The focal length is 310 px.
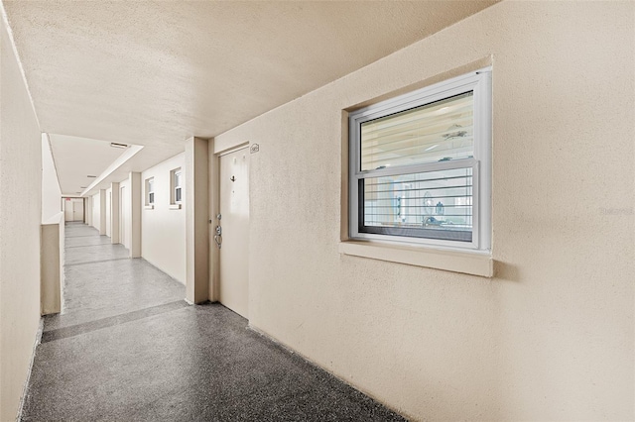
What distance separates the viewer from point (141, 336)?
10.0 ft

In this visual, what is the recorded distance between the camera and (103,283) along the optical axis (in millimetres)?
5078

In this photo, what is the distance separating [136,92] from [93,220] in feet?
71.8

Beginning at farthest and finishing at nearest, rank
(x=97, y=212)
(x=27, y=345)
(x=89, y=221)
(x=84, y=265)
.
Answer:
(x=89, y=221) > (x=97, y=212) > (x=84, y=265) > (x=27, y=345)

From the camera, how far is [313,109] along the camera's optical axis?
96.8 inches

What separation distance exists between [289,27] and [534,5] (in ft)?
3.67

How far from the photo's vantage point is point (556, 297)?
128 cm

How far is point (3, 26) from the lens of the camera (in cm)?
146

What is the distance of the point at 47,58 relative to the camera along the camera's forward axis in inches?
73.7

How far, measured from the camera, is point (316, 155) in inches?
96.3

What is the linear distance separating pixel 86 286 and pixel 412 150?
5.45 metres

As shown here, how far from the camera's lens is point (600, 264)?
1.18 metres

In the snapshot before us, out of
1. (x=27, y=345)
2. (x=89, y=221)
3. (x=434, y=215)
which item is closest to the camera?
(x=434, y=215)

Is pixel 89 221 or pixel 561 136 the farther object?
pixel 89 221

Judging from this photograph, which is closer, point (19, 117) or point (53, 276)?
point (19, 117)

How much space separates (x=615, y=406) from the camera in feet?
3.80

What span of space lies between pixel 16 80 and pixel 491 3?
264 cm

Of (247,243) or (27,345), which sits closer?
(27,345)

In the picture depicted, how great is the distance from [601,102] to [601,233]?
0.50 m

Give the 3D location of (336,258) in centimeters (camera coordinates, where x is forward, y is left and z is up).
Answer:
(229, -14, -35)

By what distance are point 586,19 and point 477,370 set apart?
63.5 inches

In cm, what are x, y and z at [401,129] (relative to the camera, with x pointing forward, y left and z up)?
(204, -56, 55)

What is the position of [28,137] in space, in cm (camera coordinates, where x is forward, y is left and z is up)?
(239, 226, 58)
